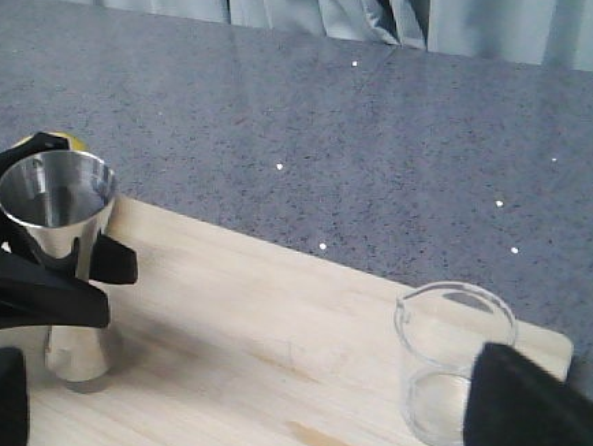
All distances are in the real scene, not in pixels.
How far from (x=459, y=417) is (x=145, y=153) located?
0.346 metres

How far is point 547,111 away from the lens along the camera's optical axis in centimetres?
56.0

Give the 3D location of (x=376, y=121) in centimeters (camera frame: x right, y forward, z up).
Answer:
(6.7, 56.9, 8.6)

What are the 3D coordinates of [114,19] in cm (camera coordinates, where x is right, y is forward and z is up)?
(-22.0, 79.3, 24.4)

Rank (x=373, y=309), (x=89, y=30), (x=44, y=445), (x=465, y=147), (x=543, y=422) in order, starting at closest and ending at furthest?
1. (x=543, y=422)
2. (x=44, y=445)
3. (x=373, y=309)
4. (x=465, y=147)
5. (x=89, y=30)

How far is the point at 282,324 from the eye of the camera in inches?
14.69

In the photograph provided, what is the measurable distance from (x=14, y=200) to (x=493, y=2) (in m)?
0.497

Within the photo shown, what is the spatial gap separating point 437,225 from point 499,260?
49 mm

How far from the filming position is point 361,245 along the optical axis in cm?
44.8

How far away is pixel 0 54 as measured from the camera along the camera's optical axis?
740mm

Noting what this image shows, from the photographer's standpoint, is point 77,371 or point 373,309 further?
point 373,309

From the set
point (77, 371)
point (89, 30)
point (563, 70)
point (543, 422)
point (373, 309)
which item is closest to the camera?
point (543, 422)

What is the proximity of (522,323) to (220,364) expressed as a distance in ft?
0.526

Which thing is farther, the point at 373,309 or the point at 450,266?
the point at 450,266

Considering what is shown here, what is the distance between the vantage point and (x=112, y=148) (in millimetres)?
567

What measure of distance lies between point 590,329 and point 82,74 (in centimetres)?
53.4

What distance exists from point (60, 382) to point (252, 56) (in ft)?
1.402

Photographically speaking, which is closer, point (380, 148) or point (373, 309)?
point (373, 309)

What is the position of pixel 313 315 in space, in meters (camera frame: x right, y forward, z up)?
(0.009, 0.377, -0.052)

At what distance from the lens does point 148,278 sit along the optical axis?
41.0cm

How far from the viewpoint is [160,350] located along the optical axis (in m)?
0.365

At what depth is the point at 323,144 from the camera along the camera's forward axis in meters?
0.547

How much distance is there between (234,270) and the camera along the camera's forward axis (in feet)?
1.346
